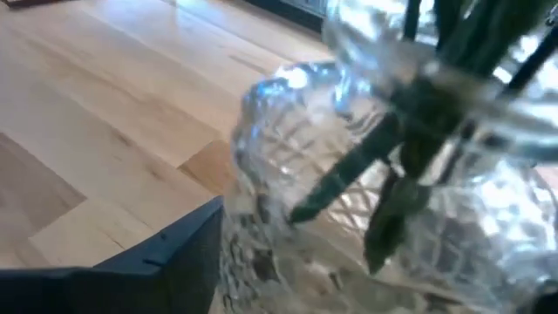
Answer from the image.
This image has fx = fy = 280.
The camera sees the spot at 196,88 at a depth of 9.3 in.
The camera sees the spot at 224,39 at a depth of 12.1 in.
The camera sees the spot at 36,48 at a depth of 9.1 in.
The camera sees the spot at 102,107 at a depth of 7.9 in.
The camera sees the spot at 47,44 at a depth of 9.4 in.
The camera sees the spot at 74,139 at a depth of 6.9 in.
